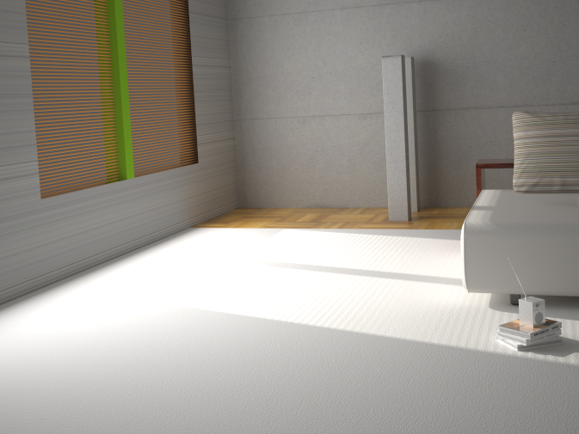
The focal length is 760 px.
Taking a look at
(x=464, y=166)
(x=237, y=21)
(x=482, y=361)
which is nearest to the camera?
(x=482, y=361)

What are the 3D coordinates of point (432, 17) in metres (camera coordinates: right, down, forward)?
(1.58, -2.20, 8.31)

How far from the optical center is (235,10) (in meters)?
9.01

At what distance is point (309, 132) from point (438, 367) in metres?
5.53

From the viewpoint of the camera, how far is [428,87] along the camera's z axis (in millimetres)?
8456

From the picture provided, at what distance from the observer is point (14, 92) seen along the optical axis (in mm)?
5364

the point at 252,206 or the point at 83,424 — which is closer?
the point at 83,424

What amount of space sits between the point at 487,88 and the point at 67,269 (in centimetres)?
485

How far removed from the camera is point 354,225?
774cm

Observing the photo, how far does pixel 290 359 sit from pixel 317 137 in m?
5.30

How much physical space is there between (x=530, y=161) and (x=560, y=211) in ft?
3.20

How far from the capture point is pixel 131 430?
3.19 m

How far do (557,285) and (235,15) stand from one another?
5.77 metres

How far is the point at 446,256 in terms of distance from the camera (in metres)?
6.12

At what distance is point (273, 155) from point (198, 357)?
536 centimetres

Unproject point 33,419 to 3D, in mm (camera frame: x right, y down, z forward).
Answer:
(-1110, 875, 3329)

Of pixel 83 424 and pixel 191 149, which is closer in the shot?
pixel 83 424

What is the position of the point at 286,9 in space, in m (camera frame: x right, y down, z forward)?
(-0.04, -2.44, 8.81)

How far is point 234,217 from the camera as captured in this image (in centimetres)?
871

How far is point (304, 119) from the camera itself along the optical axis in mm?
8971

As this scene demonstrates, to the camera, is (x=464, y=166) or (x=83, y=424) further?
(x=464, y=166)

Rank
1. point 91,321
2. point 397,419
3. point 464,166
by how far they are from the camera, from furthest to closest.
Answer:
1. point 464,166
2. point 91,321
3. point 397,419

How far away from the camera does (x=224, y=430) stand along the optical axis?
3139 millimetres
